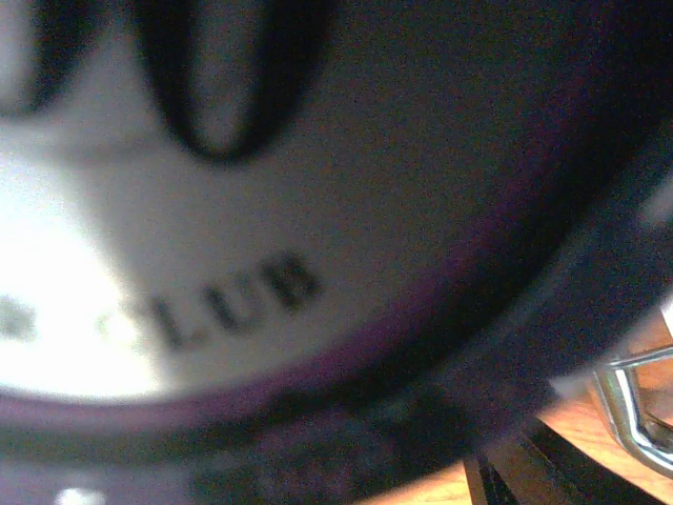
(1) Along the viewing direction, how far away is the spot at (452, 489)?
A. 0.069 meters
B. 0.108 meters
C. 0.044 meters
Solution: B
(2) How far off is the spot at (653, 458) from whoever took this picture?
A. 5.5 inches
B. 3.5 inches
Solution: B
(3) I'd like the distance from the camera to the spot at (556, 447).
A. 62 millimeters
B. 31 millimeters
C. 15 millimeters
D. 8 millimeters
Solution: A
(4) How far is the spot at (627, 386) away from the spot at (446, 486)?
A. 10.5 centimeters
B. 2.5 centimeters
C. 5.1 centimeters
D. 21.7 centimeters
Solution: C
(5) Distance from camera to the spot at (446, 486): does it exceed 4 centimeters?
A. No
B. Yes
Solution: B
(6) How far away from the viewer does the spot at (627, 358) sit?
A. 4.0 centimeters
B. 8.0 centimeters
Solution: B
